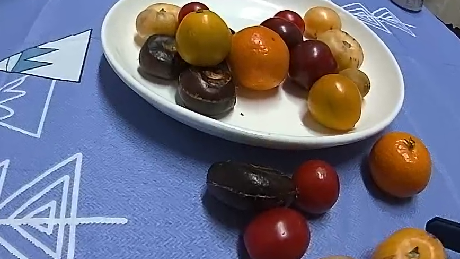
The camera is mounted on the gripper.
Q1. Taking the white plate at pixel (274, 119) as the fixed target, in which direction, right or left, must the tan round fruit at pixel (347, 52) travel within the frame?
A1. left

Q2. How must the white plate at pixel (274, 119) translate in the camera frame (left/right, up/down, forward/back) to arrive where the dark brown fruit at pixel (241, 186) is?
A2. left: 3.0 cm, down: 4.4 cm, back: 6.7 cm

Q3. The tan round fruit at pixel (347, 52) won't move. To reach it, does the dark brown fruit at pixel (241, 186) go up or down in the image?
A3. up

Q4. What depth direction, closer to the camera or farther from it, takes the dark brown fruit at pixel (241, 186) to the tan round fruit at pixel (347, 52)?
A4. farther

